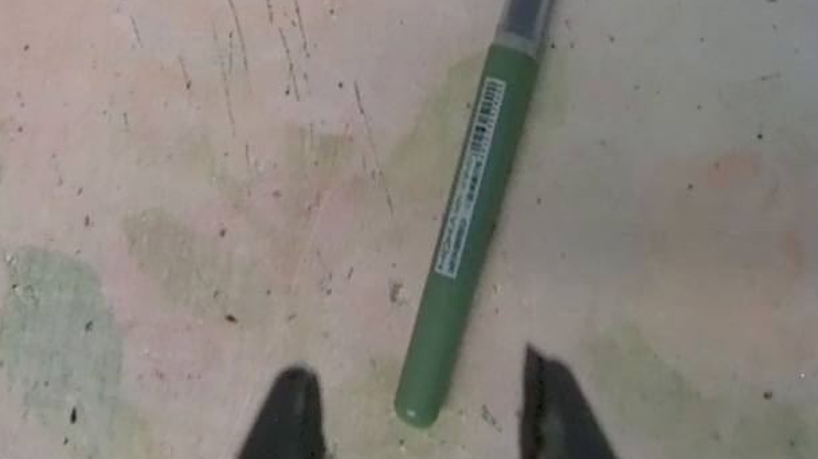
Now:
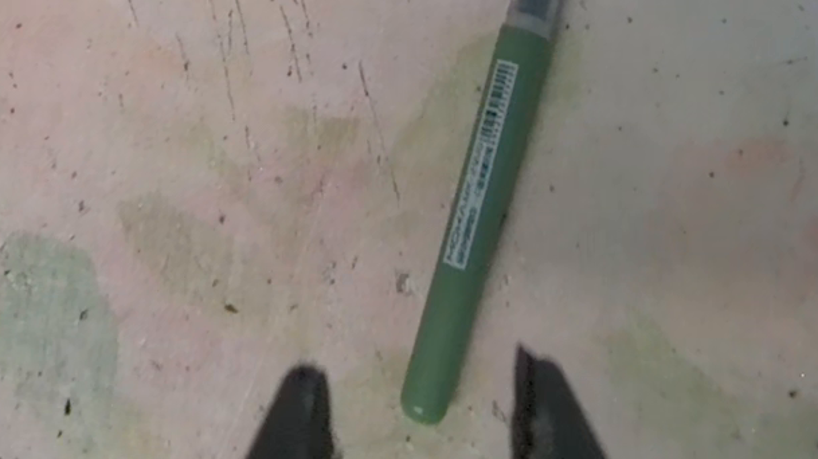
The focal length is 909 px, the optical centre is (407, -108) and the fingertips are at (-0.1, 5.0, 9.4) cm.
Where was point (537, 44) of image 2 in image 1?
[524, 63]
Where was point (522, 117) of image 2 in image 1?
[510, 133]
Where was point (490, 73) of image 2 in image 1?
[480, 90]
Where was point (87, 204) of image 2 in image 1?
[93, 219]
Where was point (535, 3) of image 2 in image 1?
[522, 23]
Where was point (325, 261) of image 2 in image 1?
[322, 272]
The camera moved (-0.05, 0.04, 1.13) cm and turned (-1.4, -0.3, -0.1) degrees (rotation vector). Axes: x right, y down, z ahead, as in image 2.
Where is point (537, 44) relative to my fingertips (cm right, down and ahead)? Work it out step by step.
Match in image 1: (524, 63)
Lens distortion: small
With the camera's turn undone = (524, 63) rotated by (1.4, 0.3, 0.1) degrees = (528, 40)
Shift in x = 528 - 537 = -9 px, too small to triangulate
Depth ≈ 21.0 cm
Right of the camera ≈ 3.0 cm
Down from the camera ≈ 3.3 cm
Offset = (right, down, depth) - fingertips = (3.0, 3.3, 21.0) - (-0.1, 5.0, 9.4) = (3.1, -1.7, 11.6) cm
Between the fingers? no
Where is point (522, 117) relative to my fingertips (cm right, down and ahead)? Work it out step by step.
Match in image 1: (510, 133)
Lens distortion: small
With the camera's turn undone = (510, 133) rotated by (1.4, 0.3, 0.1) degrees = (514, 110)
Shift in x = 514 - 522 = -8 px, too small to triangulate
Depth ≈ 20.6 cm
Right of the camera ≈ 2.6 cm
Down from the camera ≈ 4.8 cm
Offset = (right, down, depth) - fingertips = (2.6, 4.8, 20.6) - (-0.1, 5.0, 9.4) = (2.7, -0.2, 11.2) cm
Between the fingers? no
